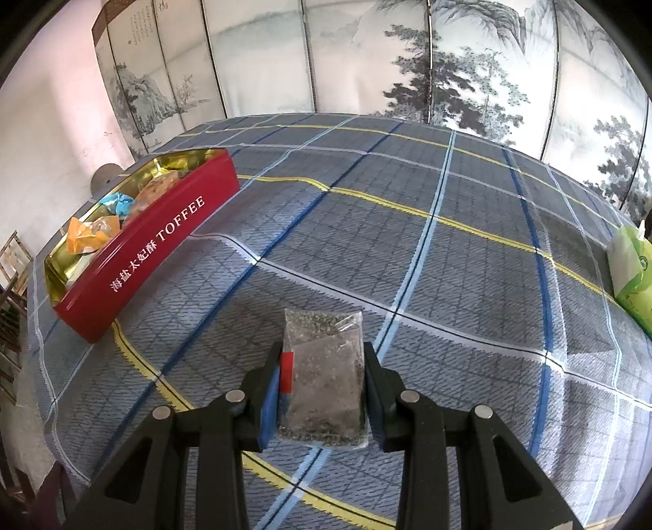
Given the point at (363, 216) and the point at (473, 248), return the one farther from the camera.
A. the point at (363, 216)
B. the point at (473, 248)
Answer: A
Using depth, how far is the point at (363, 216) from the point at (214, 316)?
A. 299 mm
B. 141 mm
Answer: B
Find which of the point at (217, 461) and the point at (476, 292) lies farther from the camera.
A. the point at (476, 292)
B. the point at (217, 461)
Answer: A
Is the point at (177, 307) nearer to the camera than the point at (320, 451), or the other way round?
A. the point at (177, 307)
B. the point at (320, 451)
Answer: B
